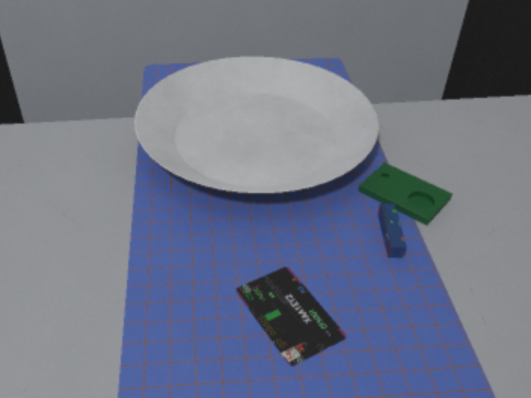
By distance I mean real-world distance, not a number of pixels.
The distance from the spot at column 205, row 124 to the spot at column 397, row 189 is 228 mm.
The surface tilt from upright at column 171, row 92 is 55°.
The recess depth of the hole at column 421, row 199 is 6 mm.
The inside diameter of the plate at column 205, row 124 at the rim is 261 mm.
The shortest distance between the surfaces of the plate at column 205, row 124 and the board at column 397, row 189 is 23 mm.
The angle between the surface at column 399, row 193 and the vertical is 89°.
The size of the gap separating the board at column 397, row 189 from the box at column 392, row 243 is 9 mm.
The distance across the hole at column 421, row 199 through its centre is 25 mm.
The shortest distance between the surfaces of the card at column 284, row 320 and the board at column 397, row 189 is 129 mm.
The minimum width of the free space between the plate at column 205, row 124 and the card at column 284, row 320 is 70 mm.
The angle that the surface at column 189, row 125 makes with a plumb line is 89°.
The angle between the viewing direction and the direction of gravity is 48°.
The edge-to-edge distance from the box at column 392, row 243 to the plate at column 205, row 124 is 43 mm.
